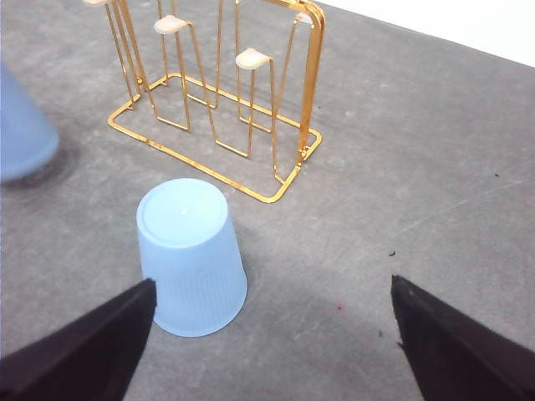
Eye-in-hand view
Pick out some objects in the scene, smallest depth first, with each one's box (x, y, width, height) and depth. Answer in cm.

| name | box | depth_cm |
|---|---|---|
| light blue plastic cup | [136, 178, 111, 159] | 22.7 |
| blue plastic object | [0, 63, 59, 119] | 35.0 |
| gold wire cup rack | [84, 0, 241, 203] | 49.3 |

